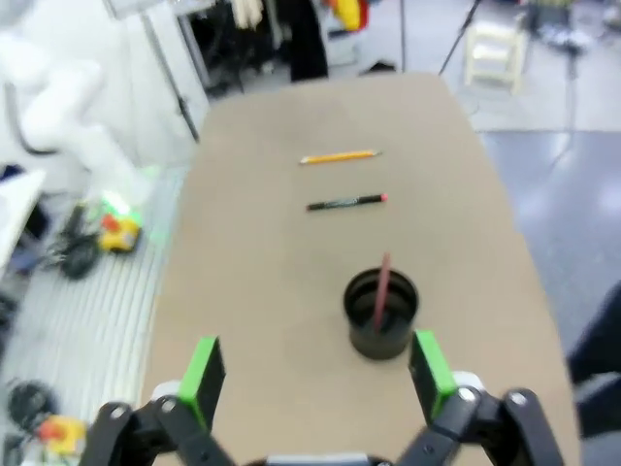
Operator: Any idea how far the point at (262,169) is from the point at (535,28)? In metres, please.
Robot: 3.789 m
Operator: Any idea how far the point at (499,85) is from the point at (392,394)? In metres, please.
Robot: 2.696 m
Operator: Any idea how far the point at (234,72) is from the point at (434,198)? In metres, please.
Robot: 2.697 m
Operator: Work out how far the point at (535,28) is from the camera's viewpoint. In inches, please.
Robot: 105.1 in
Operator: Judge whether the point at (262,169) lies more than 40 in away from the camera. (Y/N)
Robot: N
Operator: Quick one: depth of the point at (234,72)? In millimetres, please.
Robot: 2722 mm
